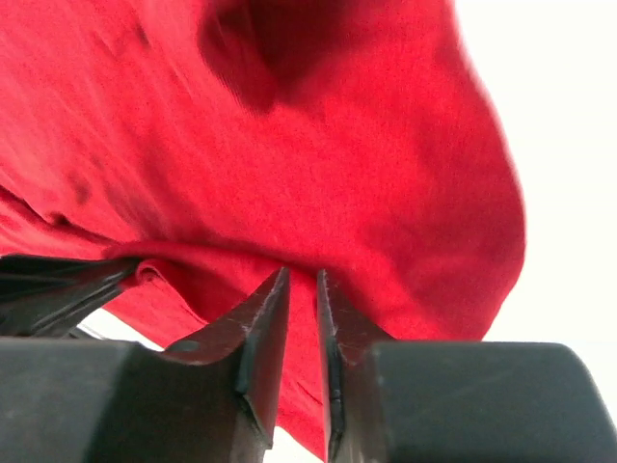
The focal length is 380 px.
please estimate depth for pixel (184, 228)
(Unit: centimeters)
24.0 centimeters
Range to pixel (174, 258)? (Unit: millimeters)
244 millimeters
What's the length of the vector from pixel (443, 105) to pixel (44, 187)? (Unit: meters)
0.331 meters
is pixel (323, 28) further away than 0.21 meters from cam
Nope
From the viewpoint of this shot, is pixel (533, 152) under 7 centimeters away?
Nope
